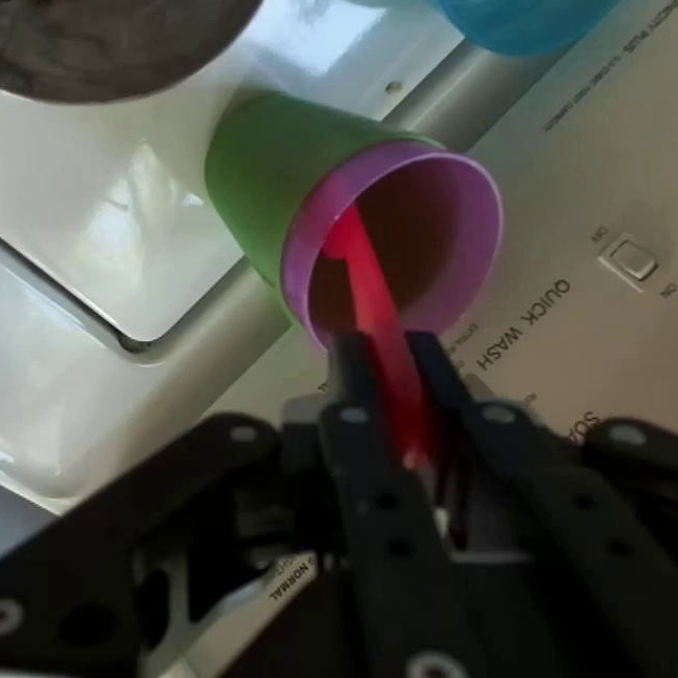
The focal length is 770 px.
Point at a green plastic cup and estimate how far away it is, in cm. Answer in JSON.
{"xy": [304, 160], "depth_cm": 24.7}
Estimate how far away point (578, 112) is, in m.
0.322
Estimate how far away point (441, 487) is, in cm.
14.0
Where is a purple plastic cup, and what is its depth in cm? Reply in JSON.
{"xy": [422, 191], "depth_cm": 27.8}
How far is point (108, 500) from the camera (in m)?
0.105
